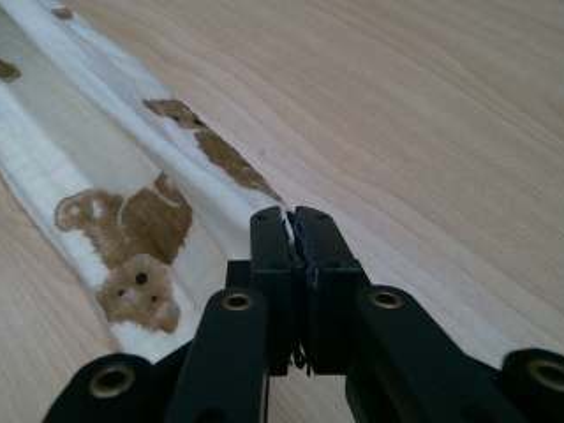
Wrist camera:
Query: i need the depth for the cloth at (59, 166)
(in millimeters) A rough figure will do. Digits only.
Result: 184
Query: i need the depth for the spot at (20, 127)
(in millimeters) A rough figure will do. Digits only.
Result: 198
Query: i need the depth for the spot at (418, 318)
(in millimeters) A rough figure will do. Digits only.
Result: 65
